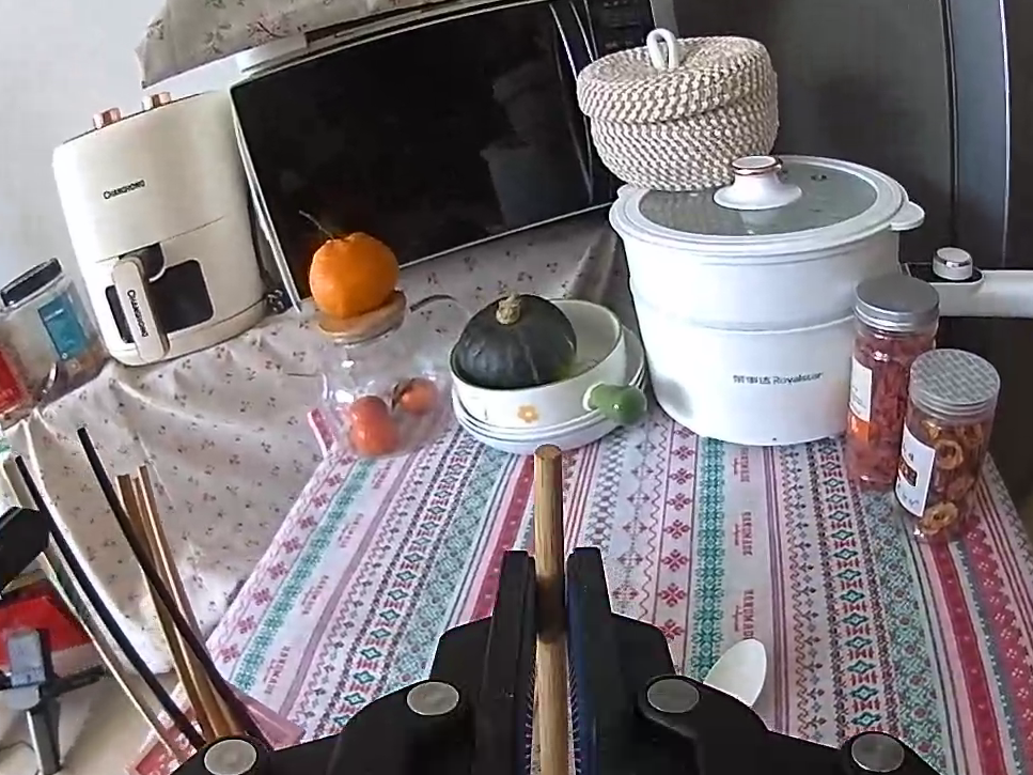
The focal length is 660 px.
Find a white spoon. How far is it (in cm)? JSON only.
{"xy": [742, 665], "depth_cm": 33.5}
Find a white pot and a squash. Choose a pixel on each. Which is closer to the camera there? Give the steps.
White pot: at (749, 274), depth ≈ 40.6 cm
Squash: at (517, 341), depth ≈ 52.8 cm
Compare the depths: 40.6 < 52.8
Answer: white pot
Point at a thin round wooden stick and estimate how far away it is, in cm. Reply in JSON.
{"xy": [547, 462], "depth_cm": 13.7}
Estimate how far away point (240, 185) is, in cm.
68.4
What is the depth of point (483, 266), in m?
0.735
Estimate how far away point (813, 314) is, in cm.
41.7
